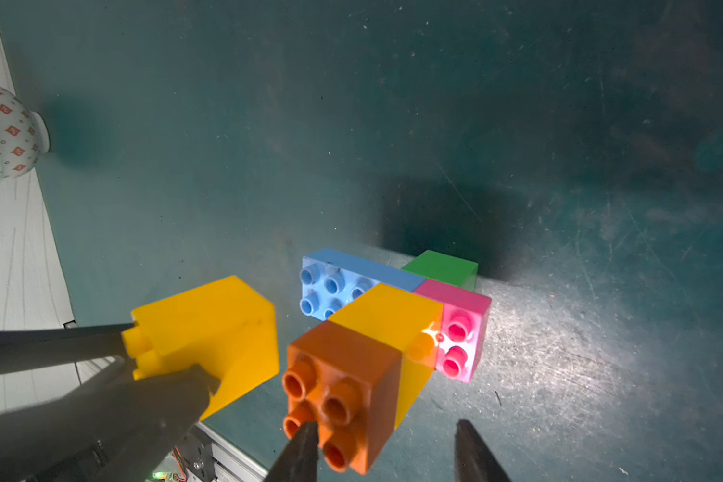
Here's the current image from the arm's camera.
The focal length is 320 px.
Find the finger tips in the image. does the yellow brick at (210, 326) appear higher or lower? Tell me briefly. In the image, the yellow brick at (210, 326) appears higher than the finger tips.
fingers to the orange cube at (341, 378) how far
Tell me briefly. 21 millimetres.
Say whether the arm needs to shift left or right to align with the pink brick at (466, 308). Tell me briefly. Right, as far as I can tell.
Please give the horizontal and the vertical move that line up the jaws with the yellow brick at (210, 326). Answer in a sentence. That's 57 millimetres to the left and 20 millimetres up.
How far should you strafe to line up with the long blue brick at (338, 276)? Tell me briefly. Roughly 19 millimetres to the left.
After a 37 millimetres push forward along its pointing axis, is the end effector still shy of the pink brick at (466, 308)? Yep
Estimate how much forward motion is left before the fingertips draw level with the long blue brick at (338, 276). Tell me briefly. About 80 millimetres.
